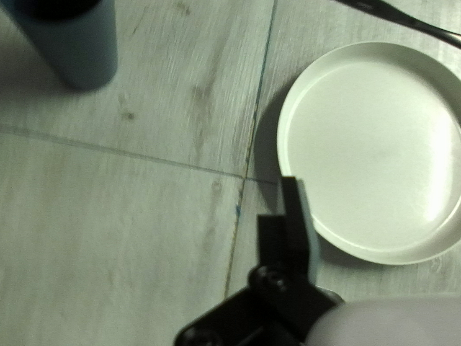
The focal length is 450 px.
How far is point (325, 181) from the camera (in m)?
0.490
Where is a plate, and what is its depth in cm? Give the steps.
Location: (383, 137)
Opposite edges: (328, 53), (446, 249)
Apparent span = √((446 − 328)² + (249 − 53)²) = 229 px
Physical span ≈ 25.0 cm
Distance = focal length × physical span / apparent span = 450 × 25.0 / 229 = 49.1 cm
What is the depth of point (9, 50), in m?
0.467
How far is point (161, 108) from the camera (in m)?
0.480
